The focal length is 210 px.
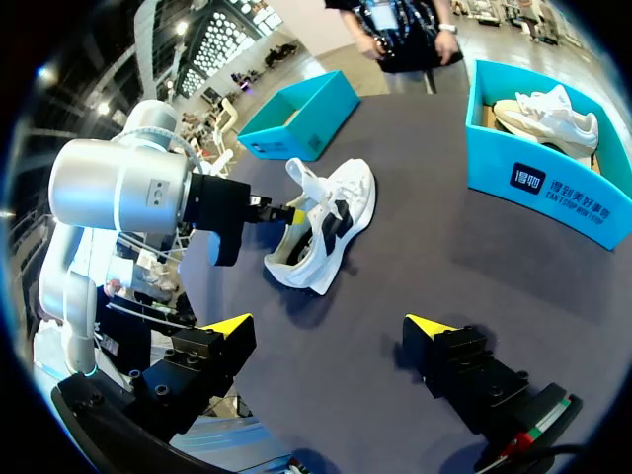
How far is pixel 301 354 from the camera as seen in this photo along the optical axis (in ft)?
1.166

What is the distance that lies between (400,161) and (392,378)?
42.1 cm

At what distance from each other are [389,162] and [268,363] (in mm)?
519

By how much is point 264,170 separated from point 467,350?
2.547 ft

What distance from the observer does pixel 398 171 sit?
0.405 metres

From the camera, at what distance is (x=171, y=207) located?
0.537ft

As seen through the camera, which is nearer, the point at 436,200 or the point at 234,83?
the point at 436,200

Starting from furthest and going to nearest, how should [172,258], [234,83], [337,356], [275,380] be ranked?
[234,83] > [172,258] > [275,380] > [337,356]

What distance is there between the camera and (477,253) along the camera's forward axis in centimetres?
26.8

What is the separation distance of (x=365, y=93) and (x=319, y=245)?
2591 mm

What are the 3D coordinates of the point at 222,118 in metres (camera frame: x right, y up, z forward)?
(-1.617, 1.882, 2.411)

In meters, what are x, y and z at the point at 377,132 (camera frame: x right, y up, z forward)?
(0.126, 0.291, 0.485)

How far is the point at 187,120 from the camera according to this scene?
15.609 feet

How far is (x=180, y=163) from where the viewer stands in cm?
16.5

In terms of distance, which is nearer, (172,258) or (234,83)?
(172,258)

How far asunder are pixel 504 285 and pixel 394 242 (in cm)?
20.5

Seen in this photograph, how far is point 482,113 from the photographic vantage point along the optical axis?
0.961 feet

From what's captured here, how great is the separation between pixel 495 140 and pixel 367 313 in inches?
12.96

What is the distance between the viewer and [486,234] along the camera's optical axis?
0.879ft

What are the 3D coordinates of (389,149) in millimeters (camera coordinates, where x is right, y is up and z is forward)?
(140, 220, 442)

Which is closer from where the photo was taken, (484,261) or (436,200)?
(484,261)

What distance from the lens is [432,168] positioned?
366 mm

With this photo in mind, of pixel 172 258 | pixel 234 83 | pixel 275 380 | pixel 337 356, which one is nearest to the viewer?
pixel 337 356
